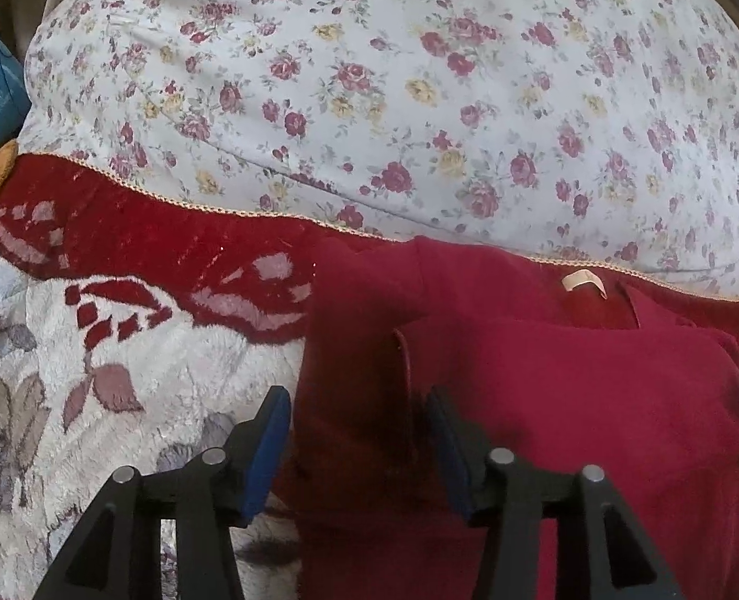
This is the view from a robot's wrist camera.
Compute the depth of point (567, 300) in camera coordinates. 22 cm
If I drew a straight line from point (118, 171) to point (448, 344), how long would it be? 37 cm
Can you see a cream neck label? yes
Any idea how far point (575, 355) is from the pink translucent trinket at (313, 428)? pink translucent trinket not visible
Find a raised fold ridge. Give the pixel, then the depth in cm. (405, 372), 13 cm
